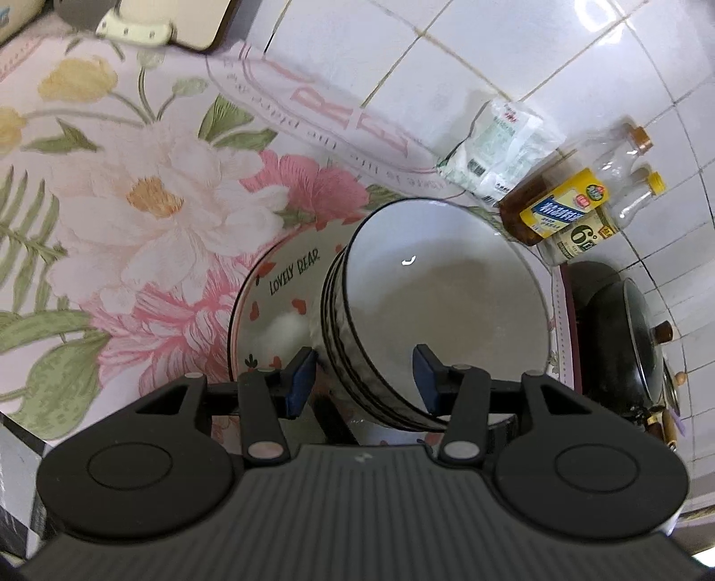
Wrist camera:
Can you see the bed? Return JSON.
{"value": false}
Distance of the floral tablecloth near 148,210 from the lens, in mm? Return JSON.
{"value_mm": 207}
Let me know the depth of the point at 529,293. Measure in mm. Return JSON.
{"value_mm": 186}
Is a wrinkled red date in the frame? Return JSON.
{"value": false}
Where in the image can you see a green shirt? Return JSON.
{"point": null}
